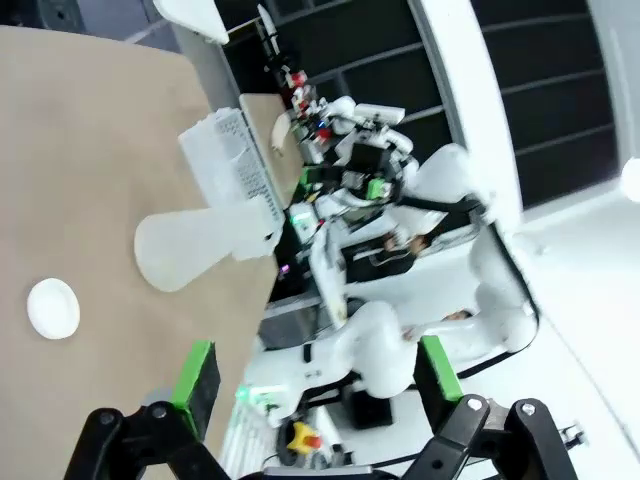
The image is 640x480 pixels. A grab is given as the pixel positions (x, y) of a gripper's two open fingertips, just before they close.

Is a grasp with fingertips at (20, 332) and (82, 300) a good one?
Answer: Yes

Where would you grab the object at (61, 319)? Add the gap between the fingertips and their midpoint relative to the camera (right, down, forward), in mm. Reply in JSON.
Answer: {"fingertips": [[38, 269], [66, 349]], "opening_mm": 74, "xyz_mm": [-233, 55, 252]}

